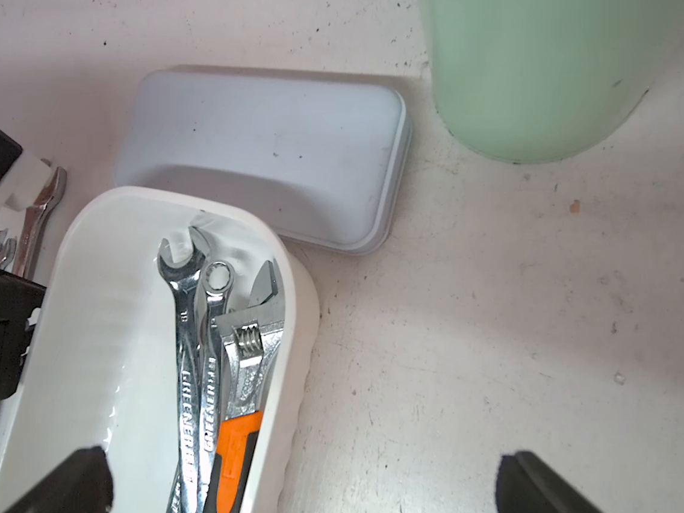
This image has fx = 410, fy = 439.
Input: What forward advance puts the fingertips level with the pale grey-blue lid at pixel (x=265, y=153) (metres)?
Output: Still 0.188 m.
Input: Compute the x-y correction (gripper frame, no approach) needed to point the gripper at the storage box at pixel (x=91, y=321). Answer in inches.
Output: To center the storage box at pixel (x=91, y=321) on the tool axis, the gripper moves 5.9 in to the left and 2.9 in down.
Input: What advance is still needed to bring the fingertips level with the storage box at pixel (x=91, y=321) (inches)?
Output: 6.0 in ahead.
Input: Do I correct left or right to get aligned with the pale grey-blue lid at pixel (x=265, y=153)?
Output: The answer is left.
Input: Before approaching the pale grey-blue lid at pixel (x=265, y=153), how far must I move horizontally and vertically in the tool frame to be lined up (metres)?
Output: It's 0.033 m to the left and 0.022 m up.
